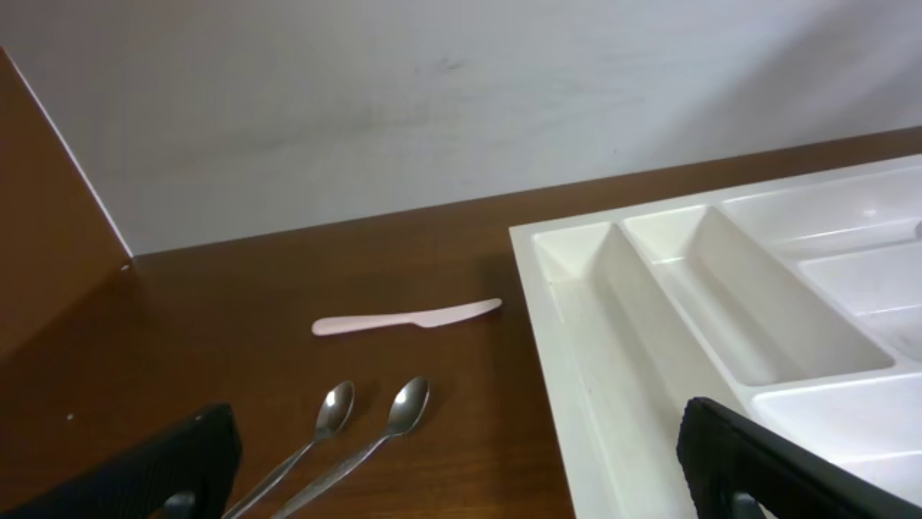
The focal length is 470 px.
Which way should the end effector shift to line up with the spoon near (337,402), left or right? To grasp the spoon near (337,402), the jaws have to slide left.
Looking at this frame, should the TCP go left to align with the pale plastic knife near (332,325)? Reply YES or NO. YES
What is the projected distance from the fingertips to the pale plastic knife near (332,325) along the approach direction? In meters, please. Looking down the gripper's axis, the fingertips are behind the pale plastic knife near (332,325) by 0.292 meters.
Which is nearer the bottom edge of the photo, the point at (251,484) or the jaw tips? The point at (251,484) is nearer the bottom of the photo than the jaw tips.
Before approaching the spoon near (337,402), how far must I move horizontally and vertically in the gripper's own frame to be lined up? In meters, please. To line the gripper up with the spoon near (337,402) in its own frame, it should move 0.088 meters left and 0.164 meters down.
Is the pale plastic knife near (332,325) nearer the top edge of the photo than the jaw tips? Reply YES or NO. YES.
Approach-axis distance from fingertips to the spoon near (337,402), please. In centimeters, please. The remaining forward travel before the fingers are even with the spoon near (337,402) is 18.2 centimeters.
